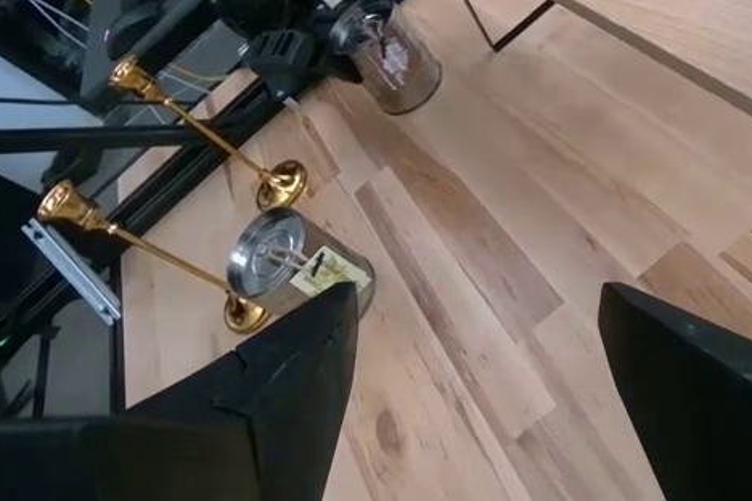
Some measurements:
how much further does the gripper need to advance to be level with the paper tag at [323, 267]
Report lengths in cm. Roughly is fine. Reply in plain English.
For the fingertips to be even with the paper tag at [323, 267], the arm must advance 24 centimeters.
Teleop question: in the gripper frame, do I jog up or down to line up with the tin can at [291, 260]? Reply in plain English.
In the end effector's frame, the vertical direction toward the tin can at [291, 260] is down.
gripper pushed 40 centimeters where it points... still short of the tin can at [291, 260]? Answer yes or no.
No.
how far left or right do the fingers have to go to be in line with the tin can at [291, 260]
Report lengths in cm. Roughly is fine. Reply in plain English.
I need to move sideways to line up with the tin can at [291, 260], and the move is 12 centimeters to the left.
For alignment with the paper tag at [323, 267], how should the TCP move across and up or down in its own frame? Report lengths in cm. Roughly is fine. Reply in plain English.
The alignment correction needed for the paper tag at [323, 267] in gripper coordinates is 9 centimeters to the left and 11 centimeters down.
